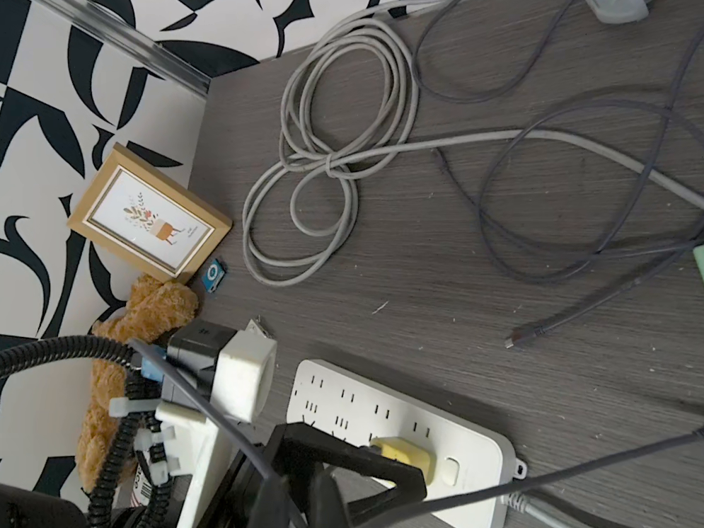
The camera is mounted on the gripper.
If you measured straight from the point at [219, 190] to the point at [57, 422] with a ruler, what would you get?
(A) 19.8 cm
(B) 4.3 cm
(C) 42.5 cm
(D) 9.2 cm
C

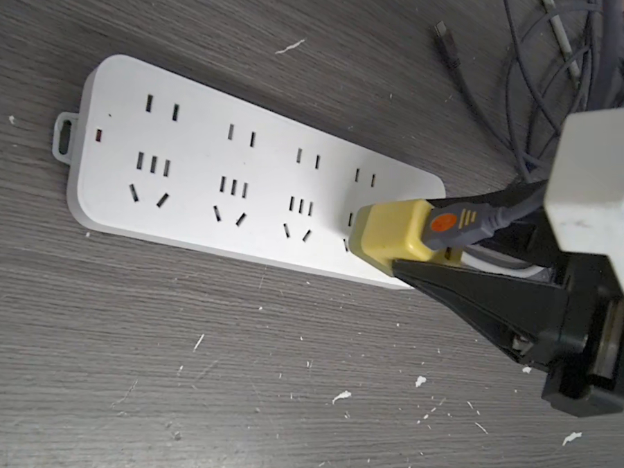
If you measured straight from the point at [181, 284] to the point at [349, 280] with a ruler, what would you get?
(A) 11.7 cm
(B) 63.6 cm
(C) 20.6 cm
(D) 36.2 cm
A

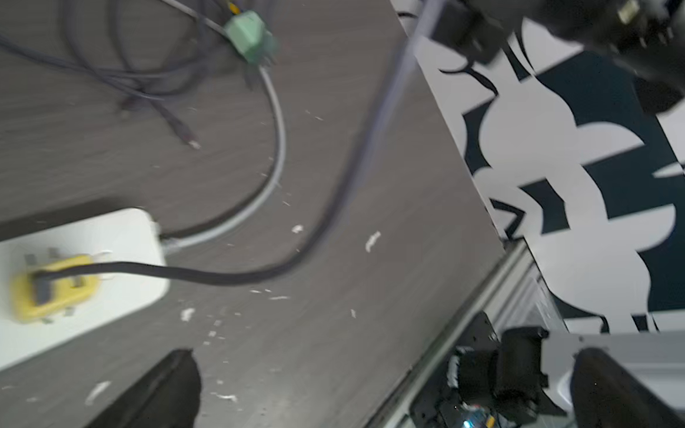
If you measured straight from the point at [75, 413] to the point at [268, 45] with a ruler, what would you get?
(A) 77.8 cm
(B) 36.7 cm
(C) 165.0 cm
B

